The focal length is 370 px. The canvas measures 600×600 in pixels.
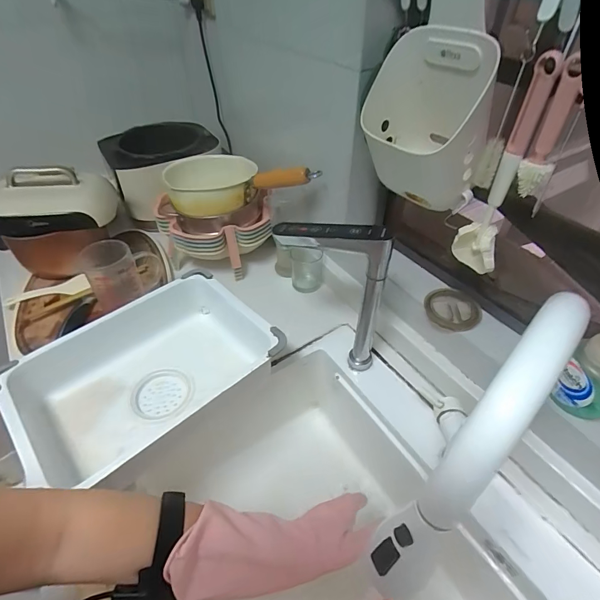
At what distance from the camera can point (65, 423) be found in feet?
1.831

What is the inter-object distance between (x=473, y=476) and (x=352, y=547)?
0.229 m

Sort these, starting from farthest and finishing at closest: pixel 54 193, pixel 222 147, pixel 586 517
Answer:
pixel 222 147, pixel 54 193, pixel 586 517

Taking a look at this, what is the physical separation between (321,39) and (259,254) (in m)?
0.435

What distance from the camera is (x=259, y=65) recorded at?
0.762 metres

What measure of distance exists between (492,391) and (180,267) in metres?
0.759

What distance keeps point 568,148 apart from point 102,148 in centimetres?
124.1

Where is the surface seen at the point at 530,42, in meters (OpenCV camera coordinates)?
(0.213, -0.238, 0.346)

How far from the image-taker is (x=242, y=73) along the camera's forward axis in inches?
32.46

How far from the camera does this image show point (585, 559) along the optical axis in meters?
0.452

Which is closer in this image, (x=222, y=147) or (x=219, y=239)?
(x=219, y=239)

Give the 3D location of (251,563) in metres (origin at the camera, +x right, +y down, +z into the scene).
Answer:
(-0.044, 0.237, 0.337)

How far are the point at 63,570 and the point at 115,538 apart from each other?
4.0 cm

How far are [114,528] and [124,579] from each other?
45mm

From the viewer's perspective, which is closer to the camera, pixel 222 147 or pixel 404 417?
pixel 404 417

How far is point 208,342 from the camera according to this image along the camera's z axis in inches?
28.06

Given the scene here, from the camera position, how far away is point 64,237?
2.292 ft

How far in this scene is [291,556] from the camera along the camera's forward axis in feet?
1.165

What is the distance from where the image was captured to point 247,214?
2.567ft

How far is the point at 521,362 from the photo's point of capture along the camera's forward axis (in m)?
0.212

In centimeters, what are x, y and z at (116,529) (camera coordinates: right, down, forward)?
(-14.8, 18.5, 30.2)

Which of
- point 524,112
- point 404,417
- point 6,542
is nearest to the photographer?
point 6,542

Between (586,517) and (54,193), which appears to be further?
(54,193)
